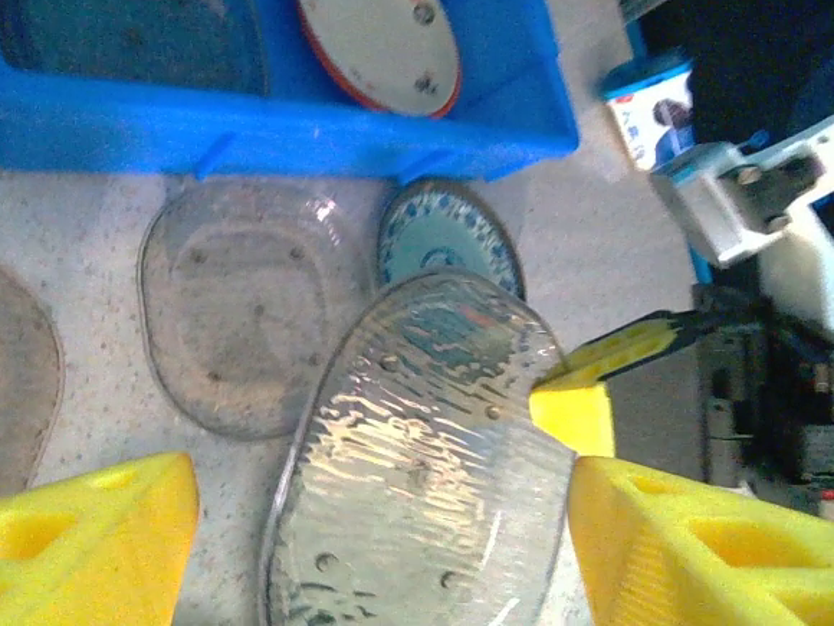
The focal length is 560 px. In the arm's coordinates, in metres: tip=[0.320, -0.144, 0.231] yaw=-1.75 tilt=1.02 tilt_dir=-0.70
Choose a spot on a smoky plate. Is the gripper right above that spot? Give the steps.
Smoky plate: at (130, 7)
Spot straight below the gripper: (87, 483)
Gap right in the image ≈ -0.025 m, ignoring height (the point only appears right of the landing spot because of the viewpoint)
Gap up in the image ≈ 0.246 m
Image right, in the arm's axes = (cos(yaw), sin(yaw)) = (cos(-1.75), sin(-1.75)) = (-0.178, -0.984)
Image up, in the arm's axes = (-sin(yaw), cos(yaw)) = (0.984, -0.178)
Move = gap right × image right + gap up × image up = -0.025 × (-0.178, -0.984) + 0.246 × (0.984, -0.178) = (0.247, -0.019) m
Goal = tip + move = (0.320, -0.144) + (0.247, -0.019) = (0.567, -0.163) m
Length of the move = √(0.247² + (-0.019)²) = 0.248 m
Lined up (within 0.02 m)? 0.248 ≥ 0.02, so no
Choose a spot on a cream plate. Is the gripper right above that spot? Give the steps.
Cream plate: at (374, 22)
Spot straight below the gripper: (87, 483)
Gap right in the image ≈ 0.138 m
Gap up in the image ≈ 0.328 m
Image right, in the arm's axes = (cos(yaw), sin(yaw)) = (cos(-1.75), sin(-1.75)) = (-0.178, -0.984)
Image up, in the arm's axes = (-sin(yaw), cos(yaw)) = (0.984, -0.178)
Move = gap right × image right + gap up × image up = 0.138 × (-0.178, -0.984) + 0.328 × (0.984, -0.178) = (0.298, -0.194) m
Goal = tip + move = (0.320, -0.144) + (0.298, -0.194) = (0.618, -0.338) m
Length of the move = √(0.298² + (-0.194)²) = 0.356 m
Lined up (within 0.02 m)? 0.356 ≥ 0.02, so no
